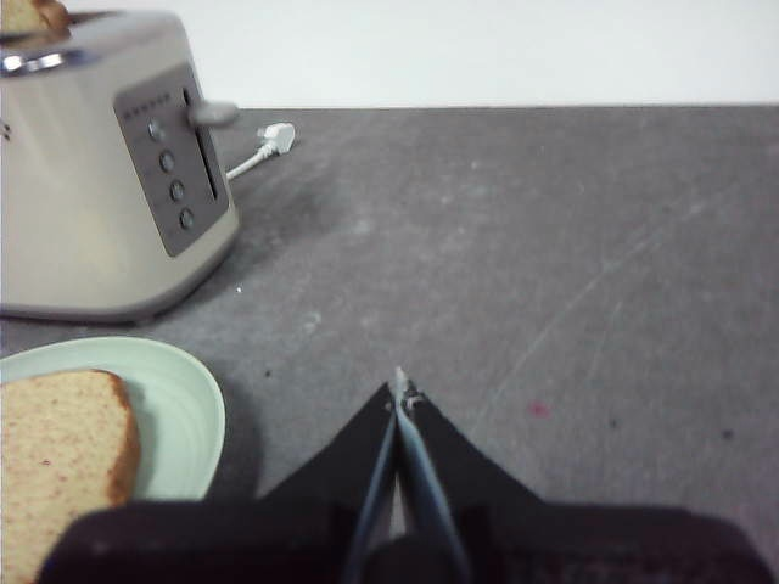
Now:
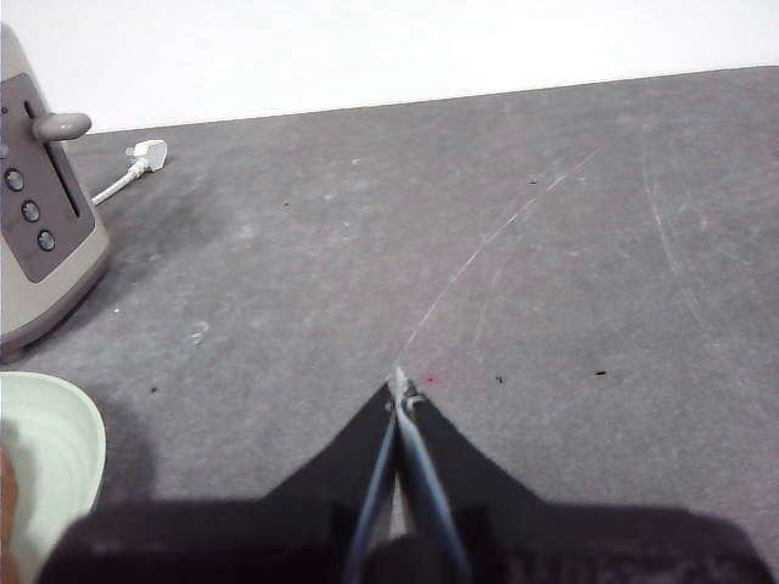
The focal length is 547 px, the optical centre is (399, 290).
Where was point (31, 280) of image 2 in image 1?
[169, 254]
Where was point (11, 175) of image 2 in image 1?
[165, 157]
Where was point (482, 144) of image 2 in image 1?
[611, 160]
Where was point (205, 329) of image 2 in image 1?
[317, 320]
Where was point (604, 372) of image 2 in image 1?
[731, 435]
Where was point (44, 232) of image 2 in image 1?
[185, 211]
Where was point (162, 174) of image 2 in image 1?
[288, 158]
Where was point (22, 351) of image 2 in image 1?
[153, 317]
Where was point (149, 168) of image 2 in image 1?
[276, 151]
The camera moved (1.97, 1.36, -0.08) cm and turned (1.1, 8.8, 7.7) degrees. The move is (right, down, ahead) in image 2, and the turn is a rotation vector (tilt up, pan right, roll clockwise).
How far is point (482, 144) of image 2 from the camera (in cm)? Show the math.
Match in image 1: (611, 160)
Lens distortion: small
Without the rotation = (611, 160) rotated by (-1.1, -8.8, -7.7) degrees = (501, 156)
Shift in x = 501 - 482 = 19 px
Pixels from centre = 501 - 399 = 102 px
Depth = (focal length * move right - pixels from centre * move ahead) / shift = (547 * 1.97 - 102 * (-0.08)) / 19 = (1077.59 - (-8.16)) / 19 = 1085.75 / 19 = 57.1 cm
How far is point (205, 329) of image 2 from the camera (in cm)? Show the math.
Match in image 1: (317, 320)
Lens distortion: small
Without the rotation = (317, 320) rotated by (-1.1, -8.8, -7.7) degrees = (234, 349)
Shift in x = 234 - 205 = 29 px
Pixels from centre = 234 - 399 = -165 px
Depth = (focal length * move right - pixels from centre * move ahead) / shift = (547 * 1.97 - (-165) * (-0.08)) / 29 = (1077.59 - 13.2) / 29 = 1064.39 / 29 = 36.7 cm
